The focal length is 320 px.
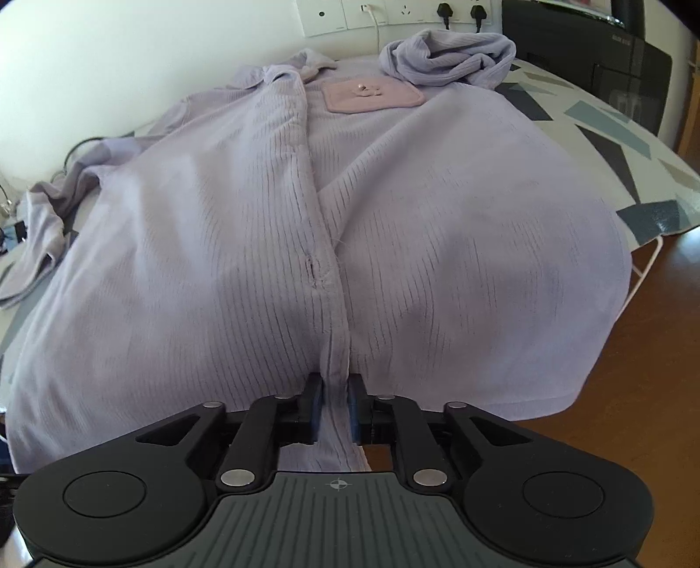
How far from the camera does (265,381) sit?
149 mm

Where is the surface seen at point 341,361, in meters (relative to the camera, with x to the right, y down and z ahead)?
(0.003, 0.023, 0.130)

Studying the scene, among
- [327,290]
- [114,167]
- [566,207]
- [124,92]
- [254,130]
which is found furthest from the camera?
[124,92]

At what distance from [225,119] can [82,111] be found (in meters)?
0.460

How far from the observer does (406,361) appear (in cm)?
16.3

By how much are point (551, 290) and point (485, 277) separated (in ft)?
0.149

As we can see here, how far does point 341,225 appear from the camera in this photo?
7.09 inches

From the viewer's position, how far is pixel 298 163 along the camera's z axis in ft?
0.695

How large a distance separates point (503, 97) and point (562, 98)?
149 mm

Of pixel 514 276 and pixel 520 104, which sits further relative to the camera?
pixel 520 104

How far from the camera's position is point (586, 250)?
16.2cm

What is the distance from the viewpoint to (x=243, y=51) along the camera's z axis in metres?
0.486

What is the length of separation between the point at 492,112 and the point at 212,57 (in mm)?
540

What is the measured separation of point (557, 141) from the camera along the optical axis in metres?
0.240

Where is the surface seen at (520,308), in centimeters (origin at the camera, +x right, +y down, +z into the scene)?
(10.5, 0.2, 16.3)

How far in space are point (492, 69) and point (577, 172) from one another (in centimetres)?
20.9

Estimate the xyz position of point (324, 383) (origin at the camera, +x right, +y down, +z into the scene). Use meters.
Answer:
(-0.003, 0.030, 0.124)

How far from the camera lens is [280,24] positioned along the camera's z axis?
0.455 meters

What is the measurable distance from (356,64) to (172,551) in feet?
1.948

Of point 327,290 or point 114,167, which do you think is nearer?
point 327,290

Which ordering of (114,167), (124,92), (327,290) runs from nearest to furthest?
(327,290)
(114,167)
(124,92)

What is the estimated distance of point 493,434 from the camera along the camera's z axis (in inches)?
2.89
